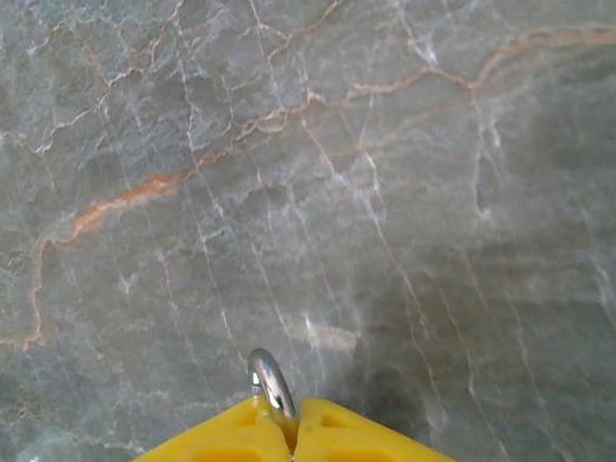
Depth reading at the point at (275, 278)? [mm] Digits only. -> 115
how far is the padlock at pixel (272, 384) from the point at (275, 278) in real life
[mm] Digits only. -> 33
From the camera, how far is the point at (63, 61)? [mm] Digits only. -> 142
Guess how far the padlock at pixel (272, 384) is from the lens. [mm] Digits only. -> 87
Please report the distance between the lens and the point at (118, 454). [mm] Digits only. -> 168
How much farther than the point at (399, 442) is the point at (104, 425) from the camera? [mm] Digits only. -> 97
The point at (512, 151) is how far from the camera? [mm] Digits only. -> 83
